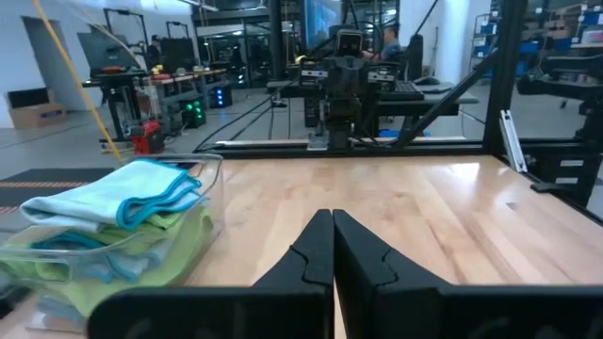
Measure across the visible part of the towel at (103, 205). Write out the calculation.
Actual size ≈ 17.6 cm
Opposite edges: (51, 225), (187, 175)
Size in the image = √((187 - 51)² + (225 - 175)²) = 145 px
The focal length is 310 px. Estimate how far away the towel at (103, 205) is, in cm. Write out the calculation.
Distance from the camera = focal length · actual size / size in the image = 310 · 17.6 / 145 = 37.6 cm
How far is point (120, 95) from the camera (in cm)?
400.3
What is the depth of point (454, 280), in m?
0.338
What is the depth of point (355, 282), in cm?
7.3
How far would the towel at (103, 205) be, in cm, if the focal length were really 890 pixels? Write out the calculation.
Distance from the camera = focal length · actual size / size in the image = 890 · 17.6 / 145 = 108.0 cm
